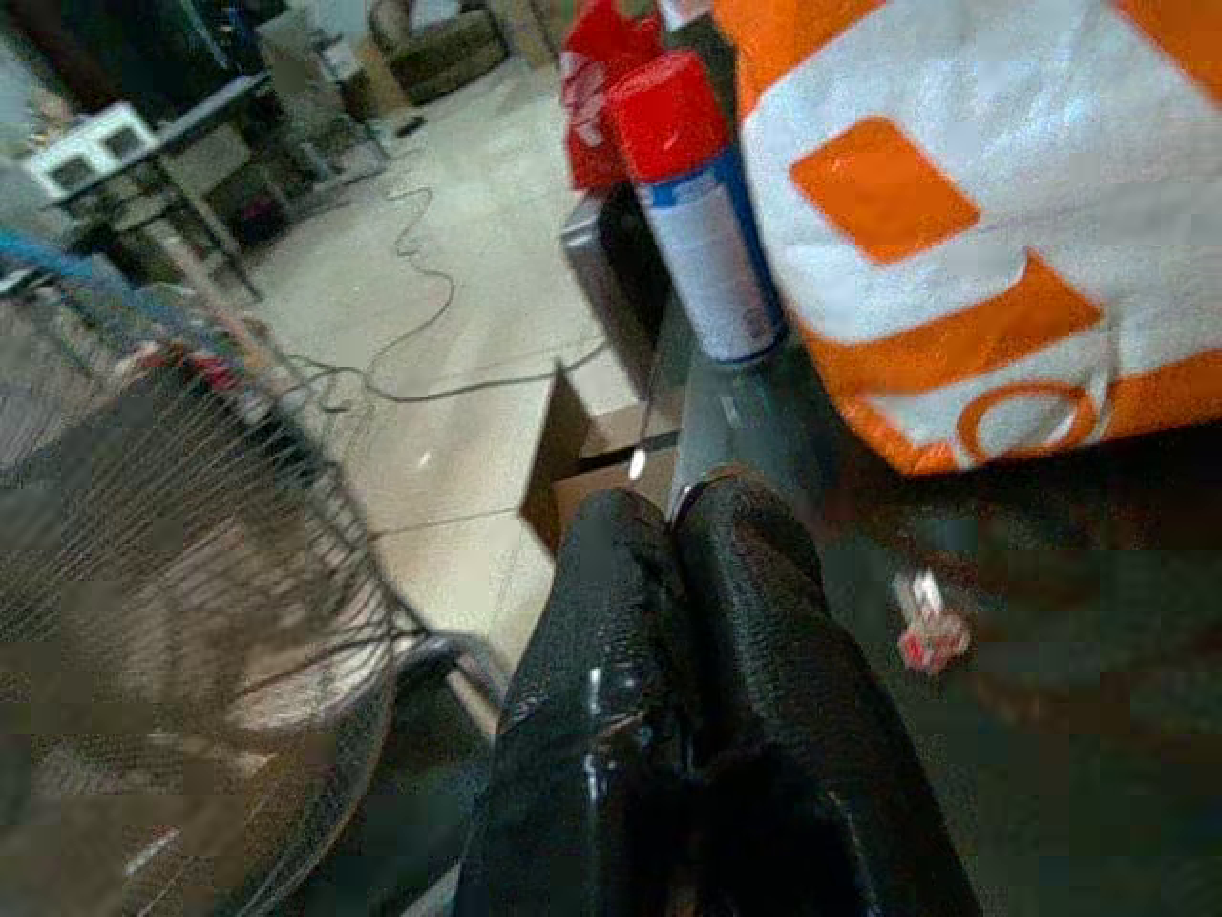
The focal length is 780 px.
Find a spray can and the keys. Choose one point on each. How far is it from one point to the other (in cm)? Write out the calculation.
Spray can: at (705, 213), depth ≈ 44.6 cm
Keys: at (927, 623), depth ≈ 32.1 cm
Gap across the image ≈ 22.3 cm
Depth gap = 44.6 − 32.1 = 12.5 cm
Straight-line distance = √(gap across the image² + depth gap²) = √(22.3² + 12.5²) = 25.6 cm
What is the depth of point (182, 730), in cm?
42.1
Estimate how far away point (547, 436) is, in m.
1.007
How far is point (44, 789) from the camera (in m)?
0.378
